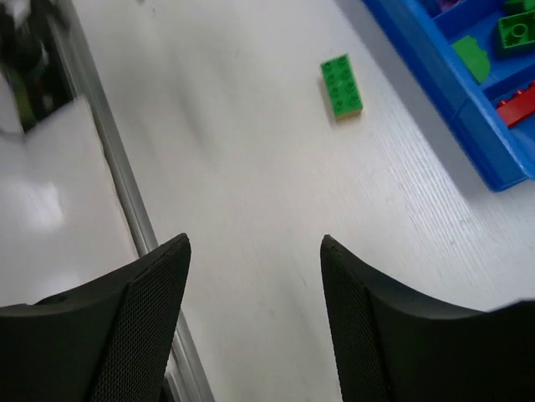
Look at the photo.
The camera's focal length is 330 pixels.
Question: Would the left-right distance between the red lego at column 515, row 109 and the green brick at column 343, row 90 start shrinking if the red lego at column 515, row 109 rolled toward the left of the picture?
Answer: yes

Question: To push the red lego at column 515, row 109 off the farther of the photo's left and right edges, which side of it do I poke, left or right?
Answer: right

